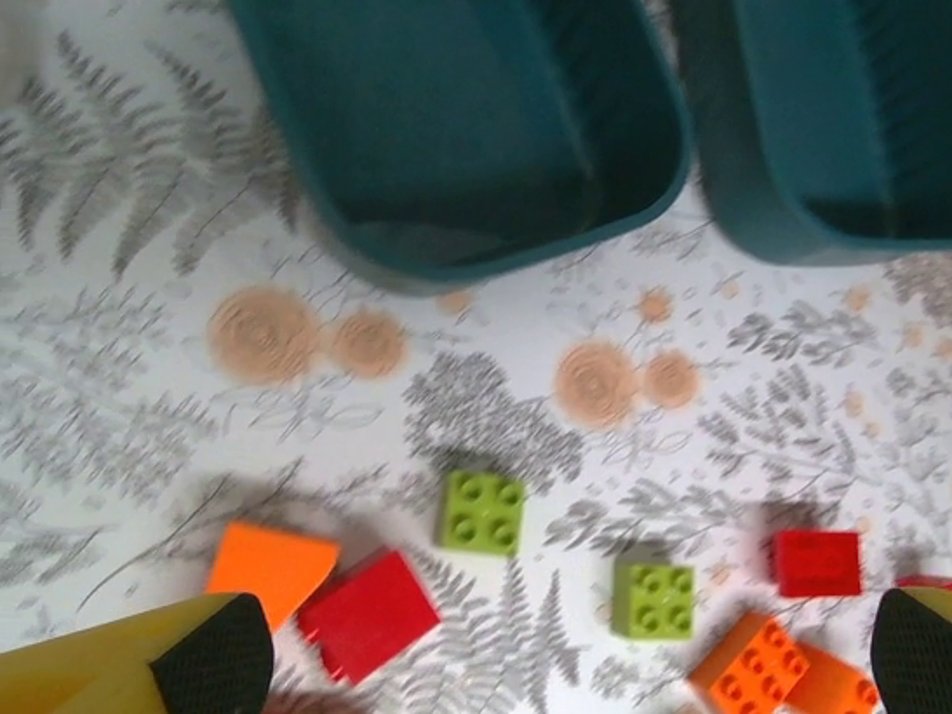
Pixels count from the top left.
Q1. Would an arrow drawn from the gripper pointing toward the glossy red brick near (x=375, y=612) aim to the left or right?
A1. Left.

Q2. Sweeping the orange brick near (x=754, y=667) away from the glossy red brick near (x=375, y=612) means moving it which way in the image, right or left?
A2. Right.

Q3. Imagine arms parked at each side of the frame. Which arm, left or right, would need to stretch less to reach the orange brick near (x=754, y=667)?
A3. Right.

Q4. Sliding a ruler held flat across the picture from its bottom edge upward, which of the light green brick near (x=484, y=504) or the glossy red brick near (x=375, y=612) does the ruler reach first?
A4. The glossy red brick.

